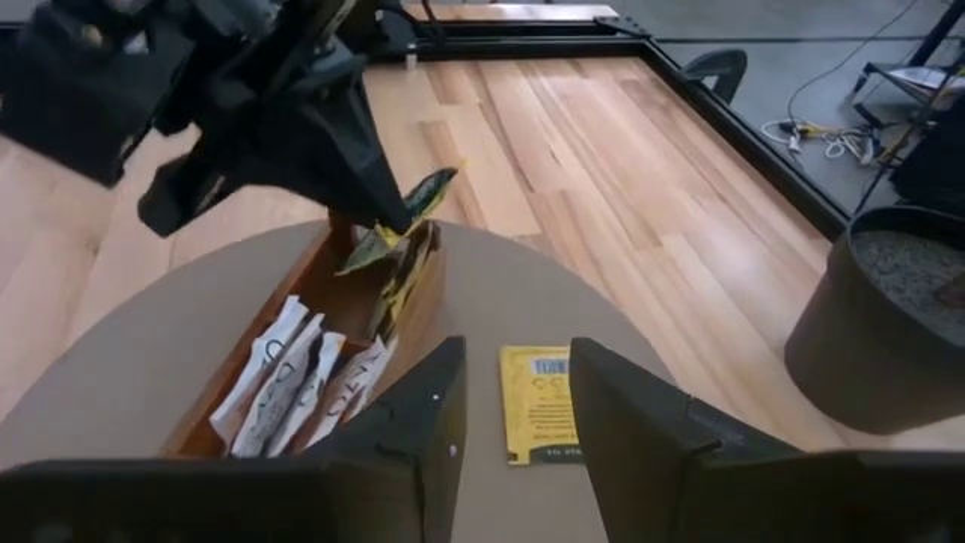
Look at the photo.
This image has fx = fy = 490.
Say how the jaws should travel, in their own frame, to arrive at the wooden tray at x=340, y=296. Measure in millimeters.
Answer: Left: 82 mm, down: 43 mm, forward: 135 mm
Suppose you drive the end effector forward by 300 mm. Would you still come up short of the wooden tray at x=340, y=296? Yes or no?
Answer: No
